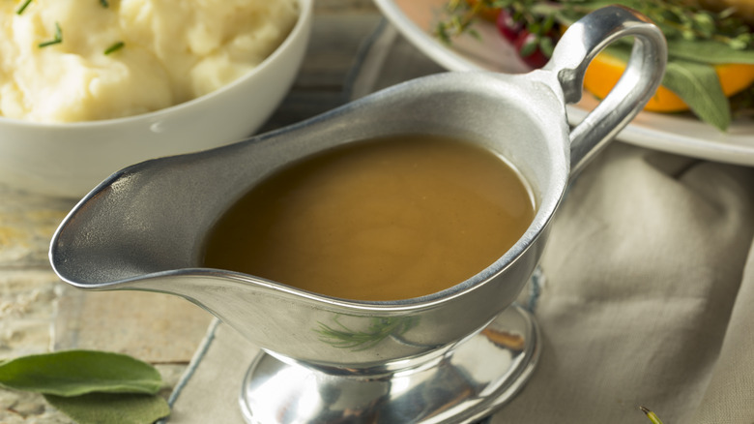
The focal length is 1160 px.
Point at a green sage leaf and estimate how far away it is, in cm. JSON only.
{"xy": [699, 91], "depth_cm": 43.4}
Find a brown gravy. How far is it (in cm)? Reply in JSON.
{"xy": [378, 219], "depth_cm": 36.1}
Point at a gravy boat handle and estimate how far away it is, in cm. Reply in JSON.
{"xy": [625, 87], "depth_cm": 36.5}
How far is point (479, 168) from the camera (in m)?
0.379
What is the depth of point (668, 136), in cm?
42.5
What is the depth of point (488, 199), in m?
0.367
